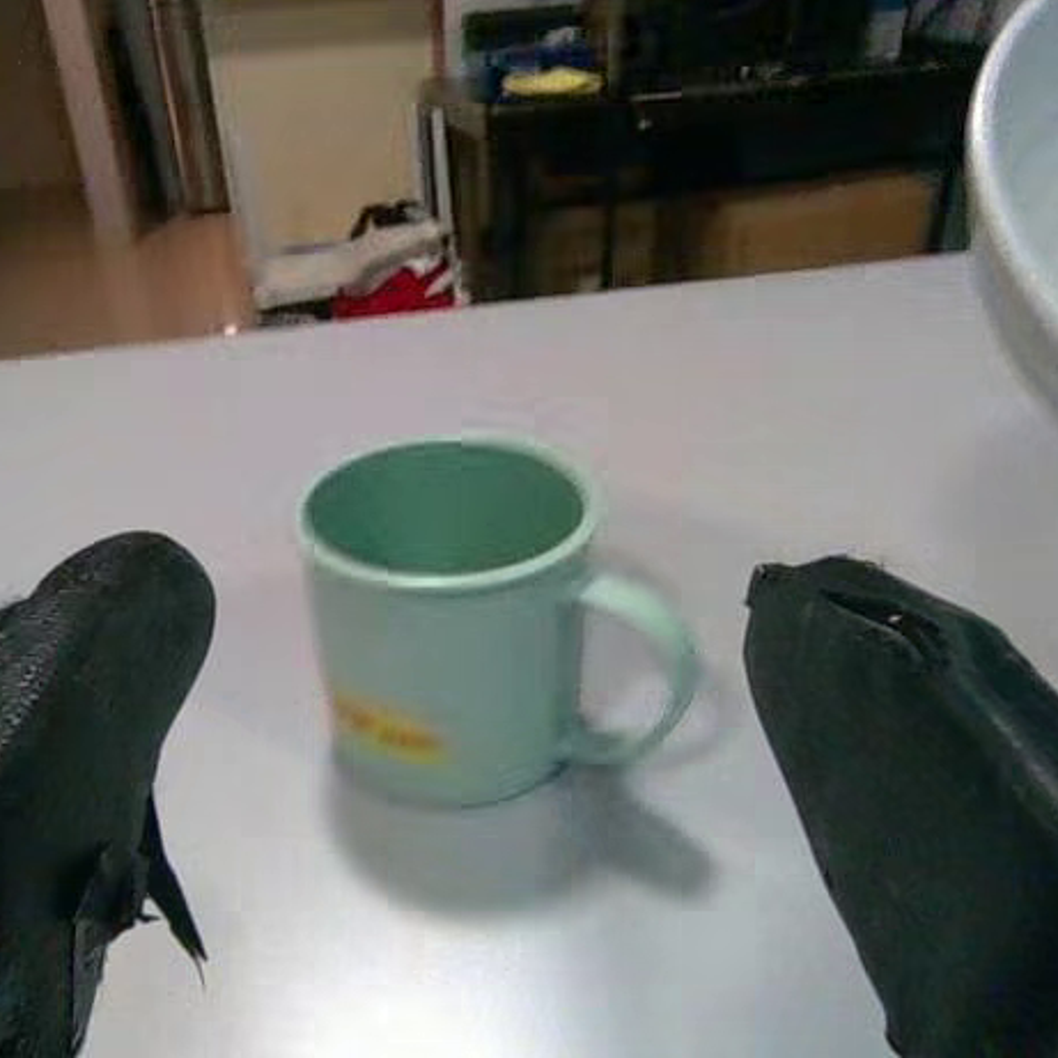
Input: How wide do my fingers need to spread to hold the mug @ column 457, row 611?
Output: About 88 millimetres
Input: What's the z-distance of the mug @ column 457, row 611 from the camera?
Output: About 228 millimetres
